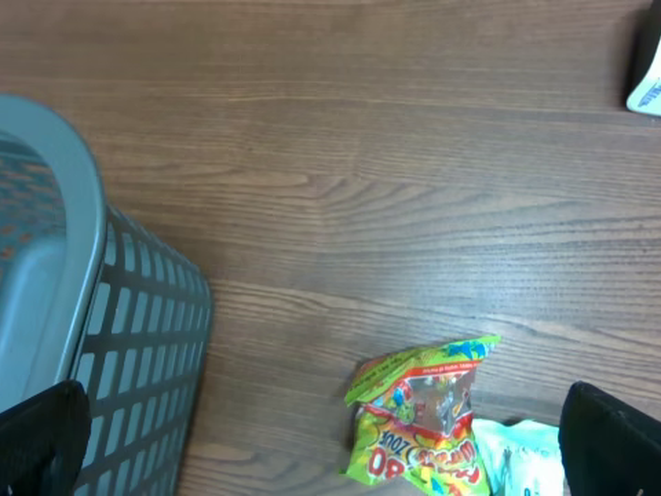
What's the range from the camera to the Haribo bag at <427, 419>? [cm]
38.1 centimeters
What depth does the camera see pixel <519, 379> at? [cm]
41.9 centimeters
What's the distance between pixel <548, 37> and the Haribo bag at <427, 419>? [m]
0.408 meters
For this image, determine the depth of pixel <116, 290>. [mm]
242 millimeters
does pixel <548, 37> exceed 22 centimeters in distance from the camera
Yes
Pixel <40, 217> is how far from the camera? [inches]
16.4 inches
